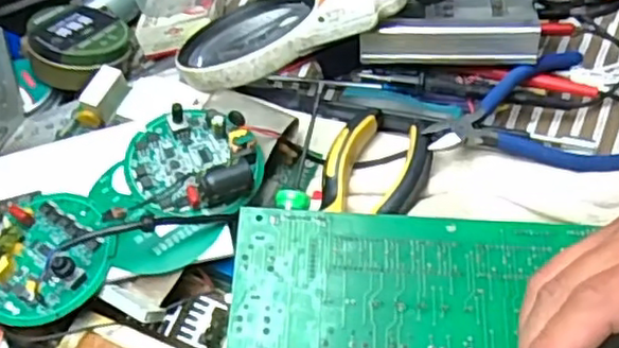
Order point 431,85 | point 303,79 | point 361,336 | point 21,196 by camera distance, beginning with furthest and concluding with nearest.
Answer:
point 303,79 > point 431,85 > point 21,196 > point 361,336

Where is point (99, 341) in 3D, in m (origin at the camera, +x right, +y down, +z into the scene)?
(-0.099, 0.078, 0.332)

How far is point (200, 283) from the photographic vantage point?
0.370 m

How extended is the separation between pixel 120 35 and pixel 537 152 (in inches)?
11.05

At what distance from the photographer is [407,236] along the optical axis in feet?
1.150

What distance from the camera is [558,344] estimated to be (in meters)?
0.263

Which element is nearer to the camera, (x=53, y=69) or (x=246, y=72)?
(x=246, y=72)

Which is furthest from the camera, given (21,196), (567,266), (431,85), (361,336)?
(431,85)

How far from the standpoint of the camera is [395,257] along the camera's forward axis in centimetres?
34.5

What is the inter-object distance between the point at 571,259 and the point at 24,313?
0.249m

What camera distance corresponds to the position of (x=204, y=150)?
0.383 meters

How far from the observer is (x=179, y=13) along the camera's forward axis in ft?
1.609

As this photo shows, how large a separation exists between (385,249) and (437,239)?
2.7 centimetres

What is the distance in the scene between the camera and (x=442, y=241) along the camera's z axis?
13.77 inches

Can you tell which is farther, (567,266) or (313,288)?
(313,288)

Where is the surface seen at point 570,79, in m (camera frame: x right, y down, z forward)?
(0.160, -0.058, 0.436)

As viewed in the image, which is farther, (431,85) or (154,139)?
(431,85)

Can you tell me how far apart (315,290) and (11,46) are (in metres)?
0.308

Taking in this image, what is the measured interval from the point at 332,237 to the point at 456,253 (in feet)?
0.200

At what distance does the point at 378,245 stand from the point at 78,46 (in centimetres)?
24.5

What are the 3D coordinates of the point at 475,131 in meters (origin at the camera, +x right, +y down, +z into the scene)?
(0.091, -0.023, 0.389)

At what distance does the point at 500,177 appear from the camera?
38.9 cm

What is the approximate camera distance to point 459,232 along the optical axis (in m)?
0.352
